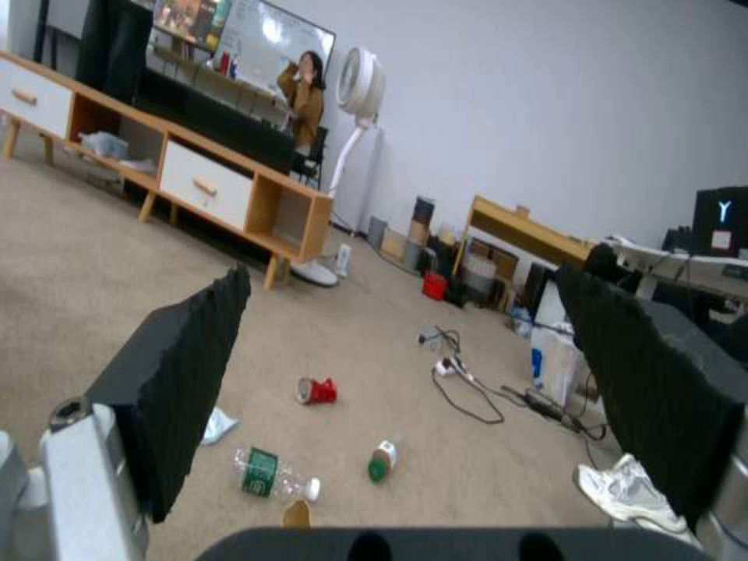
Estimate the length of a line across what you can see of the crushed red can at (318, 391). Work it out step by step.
True span ≈ 11.0 cm
Endpoints: (299, 391), (336, 391)
Span in the image = 336 - 299 = 37 px
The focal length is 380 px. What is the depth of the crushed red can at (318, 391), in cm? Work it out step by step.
Distance = focal length * true span / span in the image = 380 * 11.0 / 37 = 113.0 cm
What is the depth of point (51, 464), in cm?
6.3
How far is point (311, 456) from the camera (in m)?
0.891
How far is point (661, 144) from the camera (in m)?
4.315
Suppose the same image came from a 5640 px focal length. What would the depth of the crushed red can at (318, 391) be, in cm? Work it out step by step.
Distance = focal length * true span / span in the image = 5640 * 11.0 / 37 = 1676.8 cm
